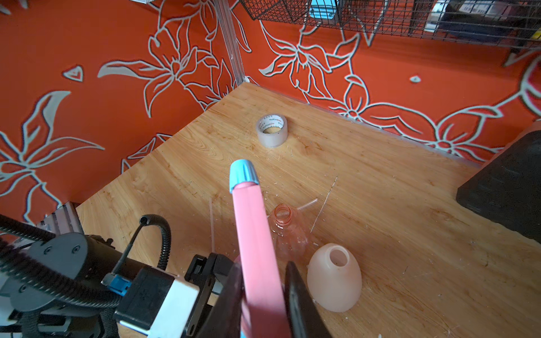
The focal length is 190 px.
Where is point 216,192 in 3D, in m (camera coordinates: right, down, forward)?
(-0.129, 0.069, 0.504)

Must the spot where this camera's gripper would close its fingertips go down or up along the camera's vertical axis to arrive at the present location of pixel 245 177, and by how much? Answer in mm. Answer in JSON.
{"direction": "up", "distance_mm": 44}

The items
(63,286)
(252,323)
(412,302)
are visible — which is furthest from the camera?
(412,302)

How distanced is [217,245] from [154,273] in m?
0.29

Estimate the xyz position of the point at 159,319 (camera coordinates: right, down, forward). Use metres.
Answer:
(-0.071, 0.098, 0.128)

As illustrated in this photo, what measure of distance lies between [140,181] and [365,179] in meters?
0.63

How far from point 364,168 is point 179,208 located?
1.575 ft

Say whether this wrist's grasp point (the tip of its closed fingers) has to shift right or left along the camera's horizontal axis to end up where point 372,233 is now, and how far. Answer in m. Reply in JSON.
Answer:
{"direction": "right", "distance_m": 0.215}

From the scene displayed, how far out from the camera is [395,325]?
0.968 ft

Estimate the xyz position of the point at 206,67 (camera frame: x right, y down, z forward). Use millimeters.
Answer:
(-226, -351, 729)

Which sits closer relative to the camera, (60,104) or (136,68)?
(60,104)

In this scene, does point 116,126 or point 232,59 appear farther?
point 232,59

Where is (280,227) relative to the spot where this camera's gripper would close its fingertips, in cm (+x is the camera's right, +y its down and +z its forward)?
(2.5, 4.3, 20.9)

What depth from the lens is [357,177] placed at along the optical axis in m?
0.46

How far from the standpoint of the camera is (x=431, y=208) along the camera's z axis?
0.39m

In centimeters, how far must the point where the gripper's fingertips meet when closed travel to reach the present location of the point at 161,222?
18.8

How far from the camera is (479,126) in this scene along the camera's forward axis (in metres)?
0.40

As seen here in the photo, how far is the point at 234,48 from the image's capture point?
0.76 metres

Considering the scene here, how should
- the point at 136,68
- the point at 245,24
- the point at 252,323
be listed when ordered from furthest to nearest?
the point at 245,24, the point at 136,68, the point at 252,323

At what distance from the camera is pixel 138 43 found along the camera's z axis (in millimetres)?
549

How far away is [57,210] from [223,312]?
788mm

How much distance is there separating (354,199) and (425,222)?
0.434ft

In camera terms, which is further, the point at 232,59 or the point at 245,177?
the point at 232,59

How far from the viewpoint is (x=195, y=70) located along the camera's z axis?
2.309 feet

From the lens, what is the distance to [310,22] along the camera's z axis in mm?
371

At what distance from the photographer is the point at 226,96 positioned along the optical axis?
0.78 metres

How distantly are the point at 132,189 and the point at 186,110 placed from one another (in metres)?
0.34
